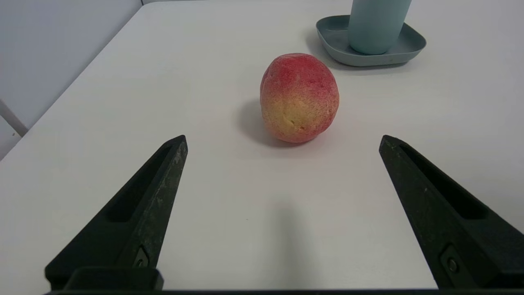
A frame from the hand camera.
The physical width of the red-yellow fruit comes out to 7 centimeters.
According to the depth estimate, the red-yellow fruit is 21 centimeters from the camera.
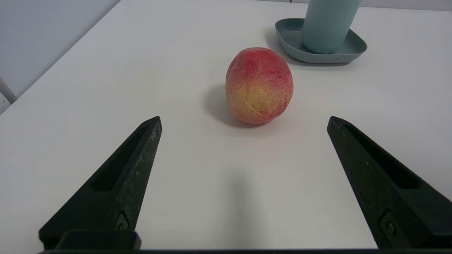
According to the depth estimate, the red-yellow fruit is 21 centimeters from the camera.
